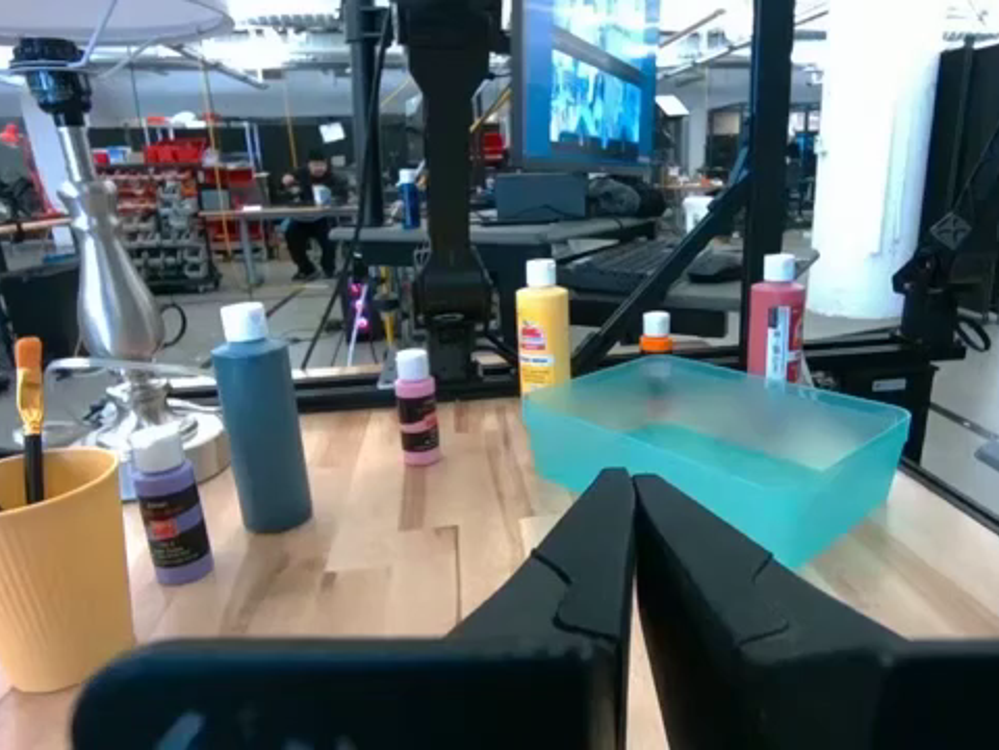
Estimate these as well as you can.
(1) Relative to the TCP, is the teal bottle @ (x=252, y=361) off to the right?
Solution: no
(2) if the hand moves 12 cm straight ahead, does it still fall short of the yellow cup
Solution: yes
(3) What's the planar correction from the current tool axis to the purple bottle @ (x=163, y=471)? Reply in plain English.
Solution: The gripper should go 27 cm left and 14 cm down.
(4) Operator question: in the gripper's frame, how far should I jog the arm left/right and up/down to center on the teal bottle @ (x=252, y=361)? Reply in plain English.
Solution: The in-plane displacement from the gripper axis to the teal bottle @ (x=252, y=361) amounts to 23 cm left and 9 cm down.
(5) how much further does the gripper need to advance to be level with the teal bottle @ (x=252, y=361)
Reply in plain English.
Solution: Approx. 34 cm.
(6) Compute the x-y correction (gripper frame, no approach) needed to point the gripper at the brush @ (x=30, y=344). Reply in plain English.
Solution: The alignment correction needed for the brush @ (x=30, y=344) in gripper coordinates is 29 cm left and 5 cm down.
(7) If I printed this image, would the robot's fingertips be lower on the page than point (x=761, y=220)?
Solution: Yes.
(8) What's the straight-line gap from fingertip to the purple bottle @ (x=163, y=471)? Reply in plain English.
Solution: That's about 41 cm.
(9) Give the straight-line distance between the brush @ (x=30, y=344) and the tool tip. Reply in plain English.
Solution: 38 cm away.
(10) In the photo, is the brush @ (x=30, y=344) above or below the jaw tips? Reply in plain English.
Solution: The brush @ (x=30, y=344) appears above the jaw tips in the photo.
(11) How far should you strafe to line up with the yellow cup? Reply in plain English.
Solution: Something like 27 cm left.
